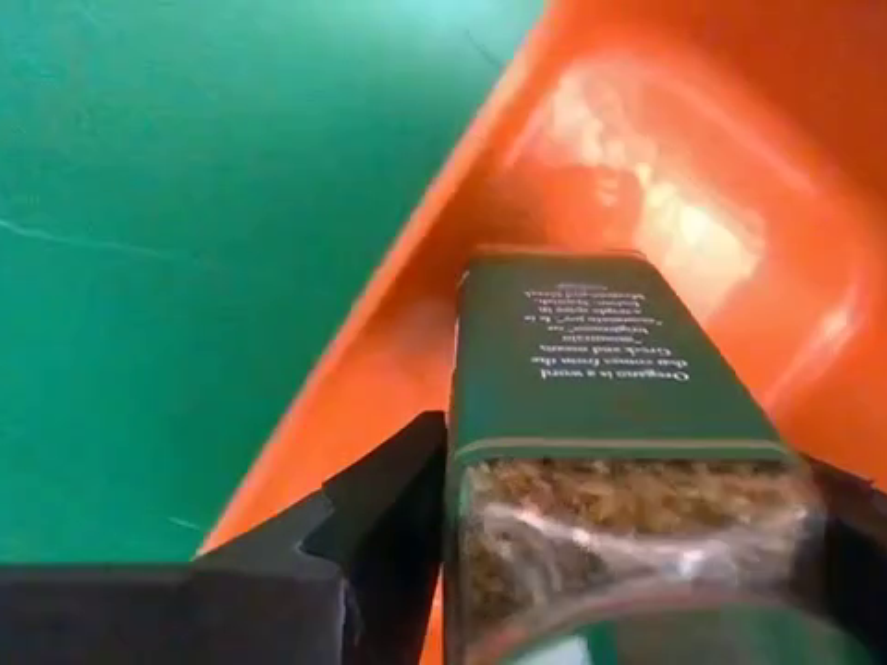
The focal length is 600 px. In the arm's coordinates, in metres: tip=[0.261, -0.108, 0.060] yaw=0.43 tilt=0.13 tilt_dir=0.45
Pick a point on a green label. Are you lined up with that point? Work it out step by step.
Green label: at (610, 396)
Spot straight below the gripper: (527, 320)
Offset right in the image ≈ -0.003 m
Offset up in the image ≈ 0.022 m (measured parallel to the ground, though from here the point appears below the landing spot)
Image right, in the arm's axes = (cos(yaw), sin(yaw)) = (cos(0.43), sin(0.43)) = (0.909, 0.417)
Image up, in the arm's axes = (-sin(yaw), cos(yaw)) = (-0.417, 0.909)
Move = offset right × image right + offset up × image up = -0.003 × (0.909, 0.417) + 0.022 × (-0.417, 0.909) = (-0.012, 0.019) m
Goal = tip + move = (0.261, -0.108) + (-0.012, 0.019) = (0.249, -0.089) m
Length of the move = √((-0.012)² + 0.019²) = 0.022 m
Lined up (within 0.02 m)? 0.022 ≥ 0.02, so no
